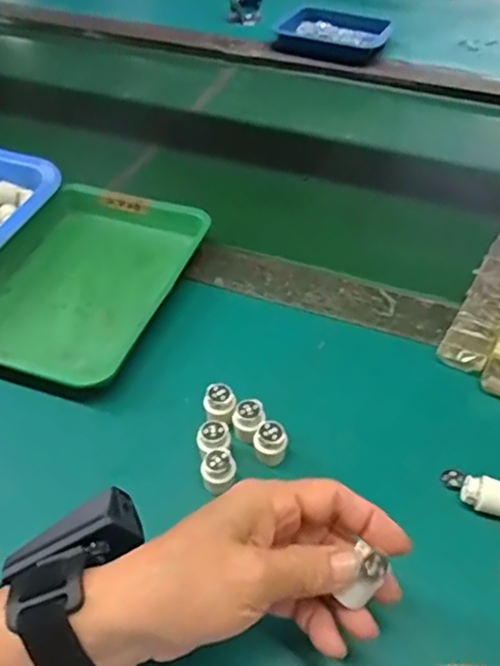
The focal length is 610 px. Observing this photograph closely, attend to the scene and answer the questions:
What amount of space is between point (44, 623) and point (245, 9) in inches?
36.34

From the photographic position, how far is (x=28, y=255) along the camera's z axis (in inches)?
21.69

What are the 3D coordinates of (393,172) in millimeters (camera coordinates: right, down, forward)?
(153, -171, 665)

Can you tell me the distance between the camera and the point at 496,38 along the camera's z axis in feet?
3.007

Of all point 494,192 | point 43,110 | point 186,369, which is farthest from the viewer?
point 43,110

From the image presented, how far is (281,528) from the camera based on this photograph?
11.38 inches

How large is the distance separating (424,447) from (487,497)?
56 mm

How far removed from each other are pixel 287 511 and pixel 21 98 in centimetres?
74.9

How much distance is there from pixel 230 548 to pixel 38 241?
0.407 m

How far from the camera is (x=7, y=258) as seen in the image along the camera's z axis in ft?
1.769

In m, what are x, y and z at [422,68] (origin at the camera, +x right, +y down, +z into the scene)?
(0.227, -0.348, 0.829)

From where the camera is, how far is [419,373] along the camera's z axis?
18.01 inches

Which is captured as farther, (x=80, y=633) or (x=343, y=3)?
(x=343, y=3)

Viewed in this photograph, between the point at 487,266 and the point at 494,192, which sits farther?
the point at 494,192

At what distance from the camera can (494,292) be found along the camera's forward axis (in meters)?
0.502

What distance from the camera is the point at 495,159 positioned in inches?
28.29

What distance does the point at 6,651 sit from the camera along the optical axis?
0.248 metres

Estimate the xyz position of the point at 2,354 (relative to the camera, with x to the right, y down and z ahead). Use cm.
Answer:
(-18.5, 1.6, 45.1)

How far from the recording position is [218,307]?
0.502m

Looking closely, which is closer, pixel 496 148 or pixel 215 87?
pixel 496 148

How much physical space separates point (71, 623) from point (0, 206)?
0.434m

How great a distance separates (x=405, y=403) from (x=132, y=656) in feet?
0.848

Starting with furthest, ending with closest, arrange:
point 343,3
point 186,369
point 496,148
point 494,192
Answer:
point 343,3 > point 496,148 > point 494,192 > point 186,369
